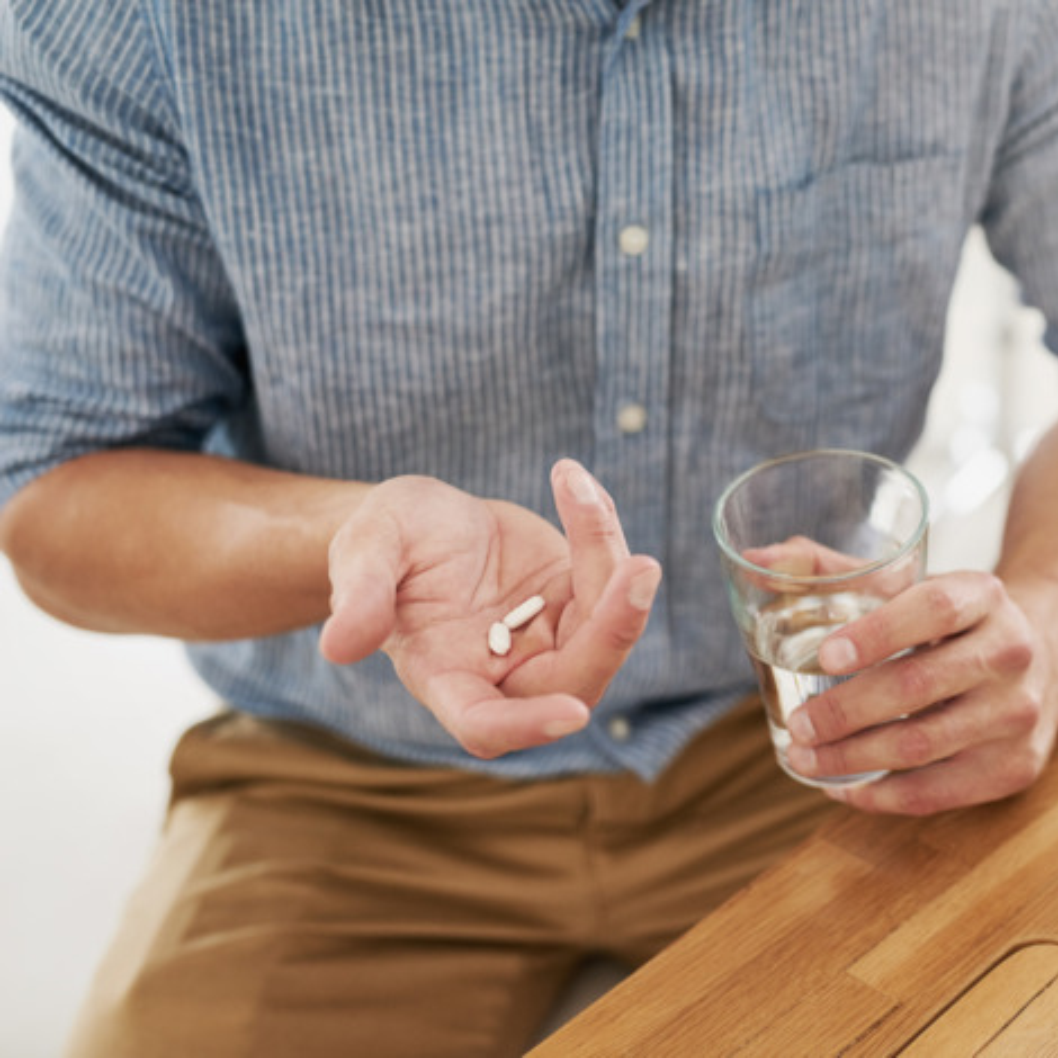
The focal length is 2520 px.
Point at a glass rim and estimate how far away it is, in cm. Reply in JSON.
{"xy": [845, 572], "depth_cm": 99.4}
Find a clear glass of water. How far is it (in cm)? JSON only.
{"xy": [813, 566], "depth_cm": 100.1}
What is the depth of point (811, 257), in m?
1.174
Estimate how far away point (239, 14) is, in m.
1.079
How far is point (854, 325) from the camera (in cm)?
120.5
